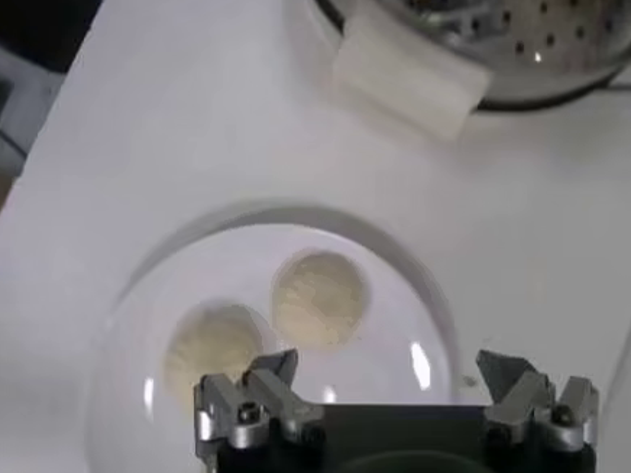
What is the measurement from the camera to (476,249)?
1.515ft

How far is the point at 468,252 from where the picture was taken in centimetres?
46.1

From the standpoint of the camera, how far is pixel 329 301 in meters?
0.432

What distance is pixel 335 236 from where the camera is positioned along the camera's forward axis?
1.385 ft

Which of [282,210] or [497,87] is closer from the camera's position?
[497,87]

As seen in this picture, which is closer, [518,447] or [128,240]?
[518,447]

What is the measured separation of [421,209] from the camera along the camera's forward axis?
458mm

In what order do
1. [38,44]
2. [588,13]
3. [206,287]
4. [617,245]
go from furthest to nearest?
[38,44] > [617,245] > [206,287] > [588,13]

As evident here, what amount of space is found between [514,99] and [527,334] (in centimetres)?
26.0

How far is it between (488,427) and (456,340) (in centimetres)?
32.8

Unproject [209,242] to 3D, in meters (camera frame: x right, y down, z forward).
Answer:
(-0.087, 0.005, 0.411)

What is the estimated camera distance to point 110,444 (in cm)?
40.7

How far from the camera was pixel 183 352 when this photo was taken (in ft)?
1.383

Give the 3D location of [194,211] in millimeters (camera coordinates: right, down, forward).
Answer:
(-105, -21, 438)

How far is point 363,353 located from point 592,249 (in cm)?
26.5

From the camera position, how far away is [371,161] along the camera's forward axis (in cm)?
45.4

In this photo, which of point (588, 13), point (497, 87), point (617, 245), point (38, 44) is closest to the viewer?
point (497, 87)

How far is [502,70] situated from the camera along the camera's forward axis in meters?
0.256

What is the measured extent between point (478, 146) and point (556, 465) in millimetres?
382

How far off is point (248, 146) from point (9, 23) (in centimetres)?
70.6

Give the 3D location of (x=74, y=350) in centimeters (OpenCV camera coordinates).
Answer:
(-20.2, 9.7, 42.5)

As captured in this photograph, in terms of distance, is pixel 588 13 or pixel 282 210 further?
pixel 282 210

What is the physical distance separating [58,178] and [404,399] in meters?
0.360
